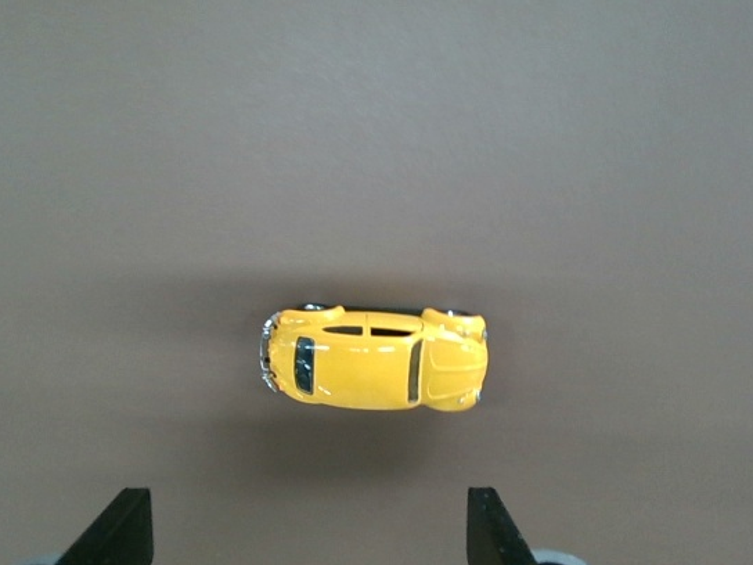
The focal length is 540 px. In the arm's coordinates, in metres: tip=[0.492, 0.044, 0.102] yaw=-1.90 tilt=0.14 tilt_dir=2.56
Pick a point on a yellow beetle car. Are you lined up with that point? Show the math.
Yellow beetle car: at (332, 356)
Going straight down, the gripper lands at: (327, 392)
Gap right in the image ≈ 0.002 m
Gap up in the image ≈ 0.018 m
Image right, in the arm's axes = (cos(yaw), sin(yaw)) = (cos(-1.90), sin(-1.90)) = (-0.323, -0.946)
Image up, in the arm's axes = (-sin(yaw), cos(yaw)) = (0.946, -0.323)
Move = gap right * image right + gap up * image up = 0.002 * (-0.323, -0.946) + 0.018 * (0.946, -0.323) = (0.016, -0.008) m
Target = tip + move = (0.492, 0.044) + (0.016, -0.008) = (0.508, 0.036) m
Distance to move = sqrt(0.016^2 + (-0.008)^2) = 0.018 m
Lined up (within 0.02 m)? 0.018 < 0.02, so yes
